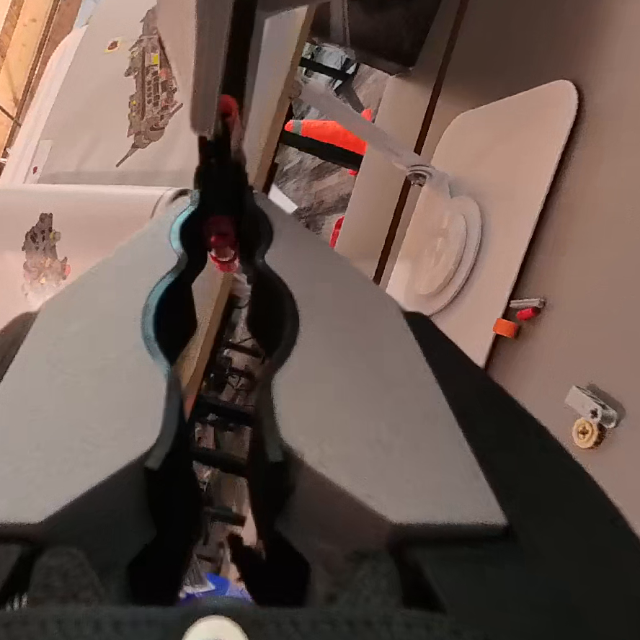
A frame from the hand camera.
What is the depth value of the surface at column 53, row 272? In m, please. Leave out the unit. 0.338
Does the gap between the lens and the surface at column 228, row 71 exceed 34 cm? no
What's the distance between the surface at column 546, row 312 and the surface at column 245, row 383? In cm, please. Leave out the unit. 430.6
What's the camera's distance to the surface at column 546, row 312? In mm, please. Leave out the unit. 315
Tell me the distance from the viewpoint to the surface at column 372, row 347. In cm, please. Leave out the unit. 9.0
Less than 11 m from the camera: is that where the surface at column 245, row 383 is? yes
